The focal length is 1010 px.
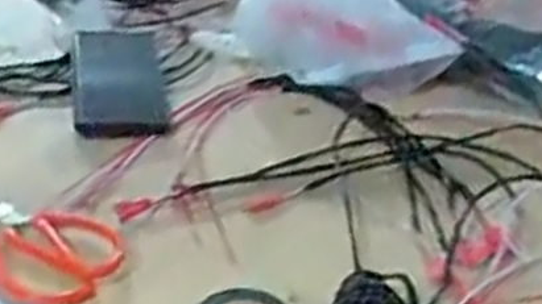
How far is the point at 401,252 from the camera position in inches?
26.82

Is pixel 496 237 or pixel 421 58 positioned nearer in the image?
pixel 496 237

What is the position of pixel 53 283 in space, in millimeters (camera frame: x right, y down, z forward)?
(-138, 83, 634)

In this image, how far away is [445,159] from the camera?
797 millimetres

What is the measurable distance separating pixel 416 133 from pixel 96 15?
335 mm

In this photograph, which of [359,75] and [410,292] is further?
[359,75]

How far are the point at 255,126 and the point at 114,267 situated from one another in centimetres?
23.8

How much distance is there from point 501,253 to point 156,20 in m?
0.470

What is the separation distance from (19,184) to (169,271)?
0.164 m

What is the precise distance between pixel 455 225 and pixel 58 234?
0.276 m

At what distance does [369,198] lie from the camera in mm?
726

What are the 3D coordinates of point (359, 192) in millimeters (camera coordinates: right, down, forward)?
(64, 29, 727)

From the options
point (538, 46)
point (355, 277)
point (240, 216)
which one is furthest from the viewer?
point (538, 46)

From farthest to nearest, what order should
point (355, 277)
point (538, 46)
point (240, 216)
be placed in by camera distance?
point (538, 46), point (240, 216), point (355, 277)

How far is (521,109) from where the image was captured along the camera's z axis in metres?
0.858

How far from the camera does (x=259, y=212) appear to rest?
0.724 m

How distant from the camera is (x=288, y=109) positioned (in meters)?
0.860

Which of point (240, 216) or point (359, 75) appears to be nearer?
point (240, 216)

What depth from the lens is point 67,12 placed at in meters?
0.975

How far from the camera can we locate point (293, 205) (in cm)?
72.6

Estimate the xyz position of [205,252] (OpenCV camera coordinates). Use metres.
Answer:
(-0.044, 0.067, 0.677)

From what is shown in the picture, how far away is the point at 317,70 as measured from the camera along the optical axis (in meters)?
0.872
